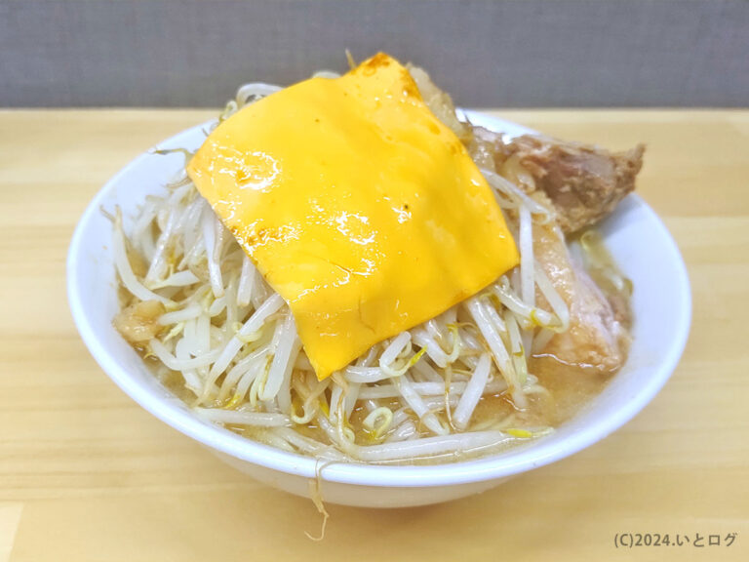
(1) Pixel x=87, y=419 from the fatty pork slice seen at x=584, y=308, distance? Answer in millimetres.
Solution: about 172 mm
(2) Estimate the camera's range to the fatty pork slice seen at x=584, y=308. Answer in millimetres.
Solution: about 301 mm
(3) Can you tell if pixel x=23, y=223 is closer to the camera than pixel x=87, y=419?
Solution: no
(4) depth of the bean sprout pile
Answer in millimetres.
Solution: about 272 mm
